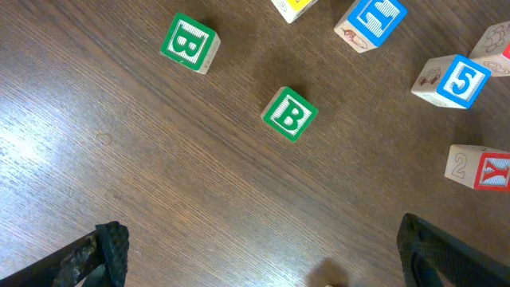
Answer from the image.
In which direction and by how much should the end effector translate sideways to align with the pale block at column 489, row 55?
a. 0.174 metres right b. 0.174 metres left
a. 0.174 metres right
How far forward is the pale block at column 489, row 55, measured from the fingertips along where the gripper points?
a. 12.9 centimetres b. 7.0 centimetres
a. 12.9 centimetres
